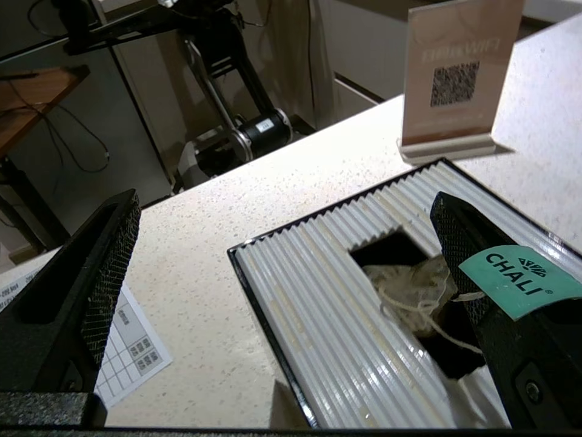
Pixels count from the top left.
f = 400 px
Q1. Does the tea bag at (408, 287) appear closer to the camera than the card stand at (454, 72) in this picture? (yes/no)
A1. yes

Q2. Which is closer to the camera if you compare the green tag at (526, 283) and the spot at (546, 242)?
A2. the green tag at (526, 283)

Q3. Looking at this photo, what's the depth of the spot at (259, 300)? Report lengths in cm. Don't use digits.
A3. eighteen centimetres

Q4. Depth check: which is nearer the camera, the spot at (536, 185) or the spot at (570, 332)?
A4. the spot at (570, 332)

